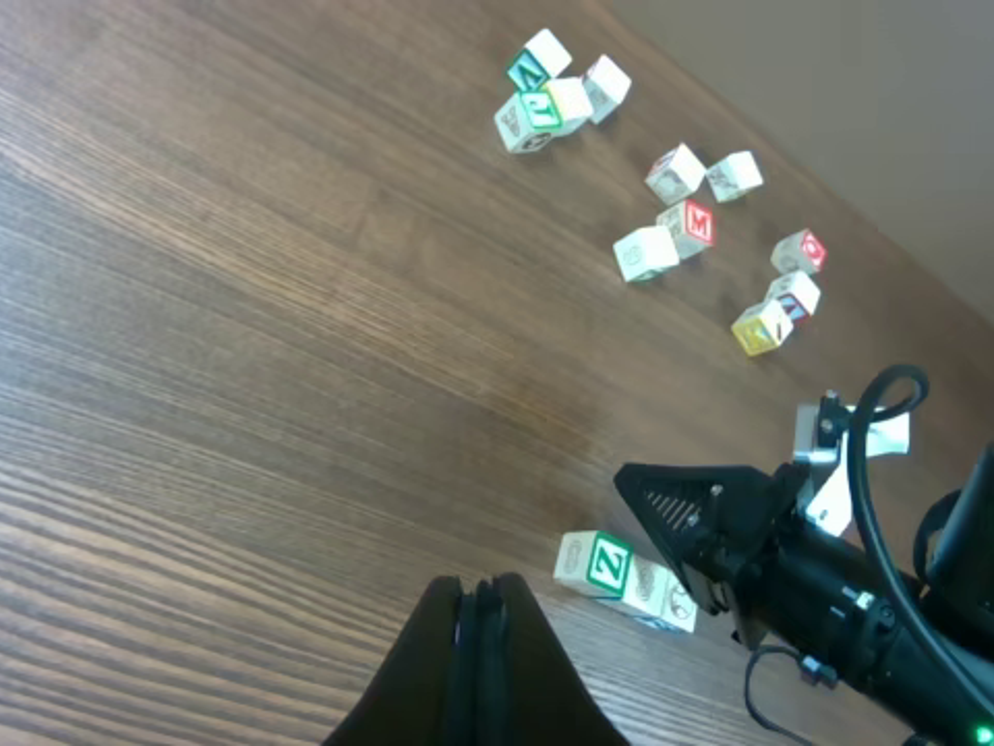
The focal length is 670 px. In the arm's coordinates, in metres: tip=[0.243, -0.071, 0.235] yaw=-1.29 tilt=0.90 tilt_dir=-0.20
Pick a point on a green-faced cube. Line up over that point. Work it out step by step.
Green-faced cube: pixel (593, 566)
Spot straight below the gripper: (198, 596)
Gap right in the image ~ 0.201 m
Gap up in the image ~ 0.017 m
Image right, in the arm's axes = (cos(yaw), sin(yaw)) = (cos(-1.29), sin(-1.29)) = (0.277, -0.961)
Image up, in the arm's axes = (-sin(yaw), cos(yaw)) = (0.961, 0.277)
Move = gap right * image right + gap up * image up = 0.201 * (0.277, -0.961) + 0.017 * (0.961, 0.277) = (0.072, -0.188) m
New position = tip + move = (0.243, -0.071) + (0.072, -0.188) = (0.315, -0.259) m
Distance to move = sqrt(0.072**2 + (-0.188)**2) = 0.201 m
Lined up before the move (within 0.02 m)? 0.201 >= 0.02, so no
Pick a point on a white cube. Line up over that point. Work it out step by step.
White cube: pixel (642, 249)
Spot straight below the gripper: (198, 596)
Gap right in the image ~ 0.258 m
Gap up in the image ~ 0.231 m
Image right, in the arm's axes = (cos(yaw), sin(yaw)) = (cos(-1.29), sin(-1.29)) = (0.277, -0.961)
Image up, in the arm's axes = (-sin(yaw), cos(yaw)) = (0.961, 0.277)
Move = gap right * image right + gap up * image up = 0.258 * (0.277, -0.961) + 0.231 * (0.961, 0.277) = (0.293, -0.184) m
New position = tip + move = (0.243, -0.071) + (0.293, -0.184) = (0.536, -0.255) m
Distance to move = sqrt(0.293**2 + (-0.184)**2) = 0.346 m
Lined up before the move (within 0.02 m)? 0.346 >= 0.02, so no
